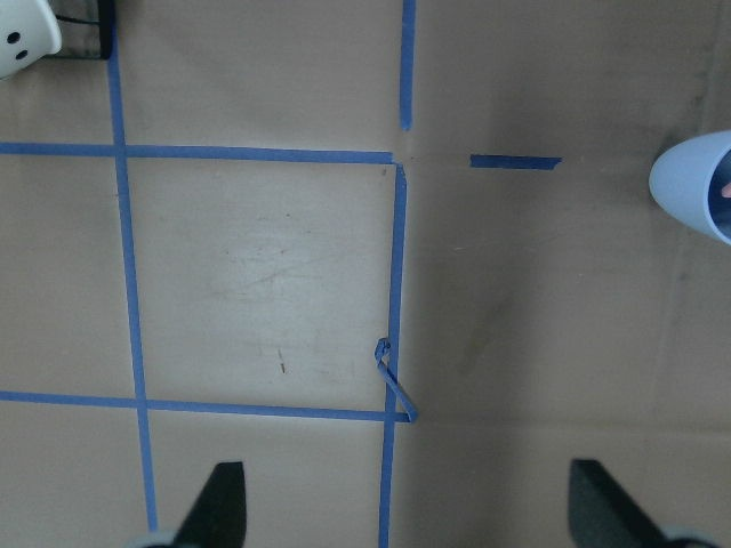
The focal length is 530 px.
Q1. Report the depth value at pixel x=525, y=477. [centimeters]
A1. 51.1 cm

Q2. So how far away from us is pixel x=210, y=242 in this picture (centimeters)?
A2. 46.7 cm

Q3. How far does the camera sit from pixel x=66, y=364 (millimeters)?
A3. 505 mm

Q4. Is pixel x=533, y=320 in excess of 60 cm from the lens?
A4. No

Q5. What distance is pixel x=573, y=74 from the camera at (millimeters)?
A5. 416 mm

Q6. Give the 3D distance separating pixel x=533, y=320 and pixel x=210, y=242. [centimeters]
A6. 29.4 cm

